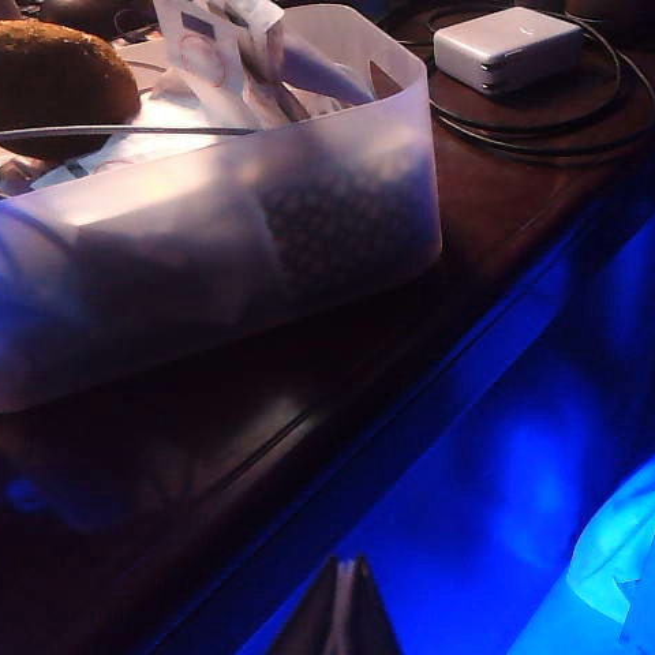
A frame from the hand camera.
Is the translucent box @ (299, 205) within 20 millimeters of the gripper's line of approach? no
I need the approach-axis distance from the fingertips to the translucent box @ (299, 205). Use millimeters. approx. 166 millimeters
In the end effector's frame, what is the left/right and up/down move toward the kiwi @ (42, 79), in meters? left: 0.145 meters, up: 0.034 meters
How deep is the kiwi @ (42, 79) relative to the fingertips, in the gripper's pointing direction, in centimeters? approx. 20.8 centimeters
